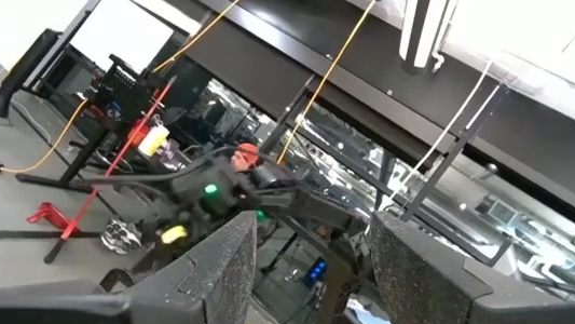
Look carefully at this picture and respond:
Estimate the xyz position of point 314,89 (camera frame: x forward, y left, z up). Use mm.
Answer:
(3410, -258, 707)

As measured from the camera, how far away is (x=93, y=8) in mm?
3715

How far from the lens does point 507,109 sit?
296.9 centimetres

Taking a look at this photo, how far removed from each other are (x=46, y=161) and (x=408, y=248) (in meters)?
3.55

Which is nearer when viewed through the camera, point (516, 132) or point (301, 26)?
point (516, 132)

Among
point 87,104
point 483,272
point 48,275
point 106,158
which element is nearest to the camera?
point 483,272

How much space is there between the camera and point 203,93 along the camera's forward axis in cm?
358.8

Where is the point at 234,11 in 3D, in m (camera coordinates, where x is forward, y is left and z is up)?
(3.624, 0.555, 1.569)

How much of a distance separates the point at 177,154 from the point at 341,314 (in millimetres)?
1967

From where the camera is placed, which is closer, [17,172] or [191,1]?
[17,172]

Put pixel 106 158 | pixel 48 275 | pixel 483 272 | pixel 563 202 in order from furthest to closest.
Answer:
pixel 106 158 → pixel 563 202 → pixel 48 275 → pixel 483 272

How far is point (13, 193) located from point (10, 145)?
2.384 feet

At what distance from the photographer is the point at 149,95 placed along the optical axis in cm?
234.7

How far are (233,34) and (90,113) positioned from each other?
1706 mm

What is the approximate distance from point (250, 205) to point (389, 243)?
14.86 inches

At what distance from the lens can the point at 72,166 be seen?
2845mm

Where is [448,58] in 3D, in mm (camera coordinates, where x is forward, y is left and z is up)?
(3161, -1442, 926)

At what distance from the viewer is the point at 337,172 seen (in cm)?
340.6

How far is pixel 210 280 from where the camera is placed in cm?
6.3

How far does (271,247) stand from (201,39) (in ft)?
7.47

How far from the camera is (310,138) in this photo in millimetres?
3471

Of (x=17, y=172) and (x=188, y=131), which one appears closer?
(x=17, y=172)

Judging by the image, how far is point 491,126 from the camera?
2971mm
